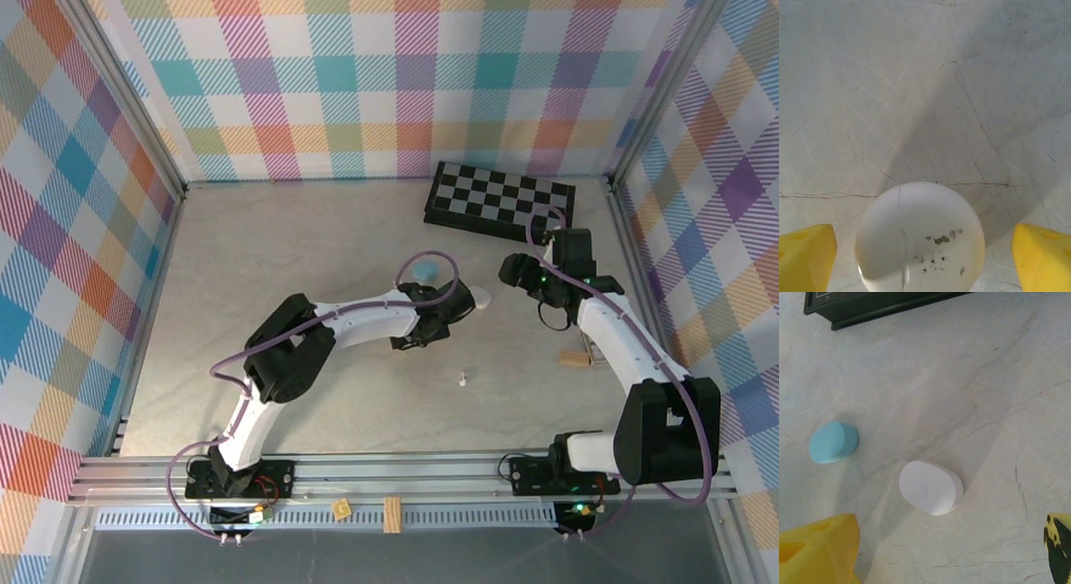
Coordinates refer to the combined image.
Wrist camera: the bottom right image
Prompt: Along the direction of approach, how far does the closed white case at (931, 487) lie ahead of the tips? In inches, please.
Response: About 4.1 inches

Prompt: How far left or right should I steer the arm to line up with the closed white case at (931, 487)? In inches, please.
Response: Left 0.6 inches

